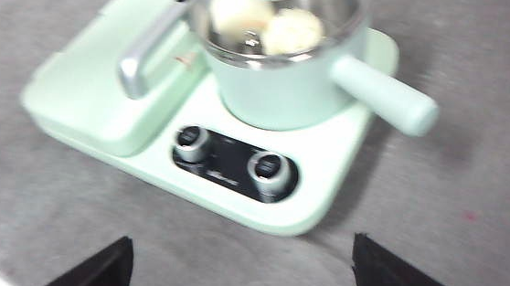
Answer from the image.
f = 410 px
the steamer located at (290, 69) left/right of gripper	right
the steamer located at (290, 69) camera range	328 mm
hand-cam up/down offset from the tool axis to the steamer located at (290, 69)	up 13 mm
